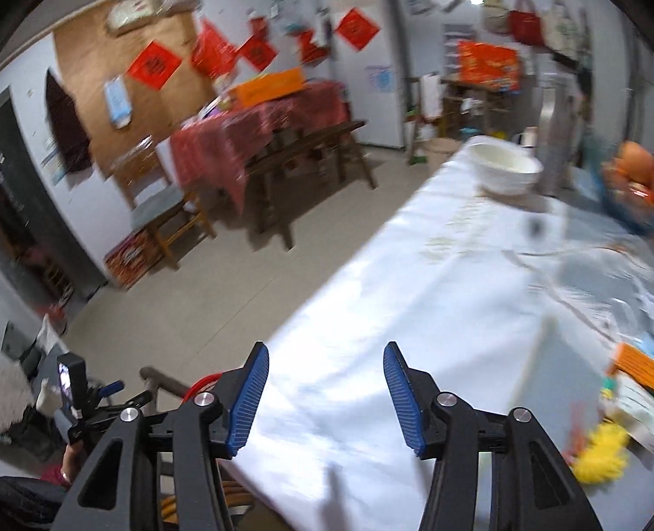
### What distance is there between the surface at (x=474, y=108) and the surface at (x=216, y=351) in feet? No need to be exact.
It's about 7 ft.

### What distance is there between the surface at (x=468, y=427) and the surface at (x=289, y=217) in feet? No need to be exact.
It's about 6 ft.

### What distance is there between the surface at (x=364, y=170) and the surface at (x=224, y=340) in feet? No need to be exact.
It's about 5 ft.

### I want to know how far the surface at (x=289, y=266) is from the camera. (Unit: feet) No need to be exact.
Around 5 ft.

### Checking: how far is the surface at (x=364, y=170) from my camera right now in feet? No need to be exact.
Around 6 ft.

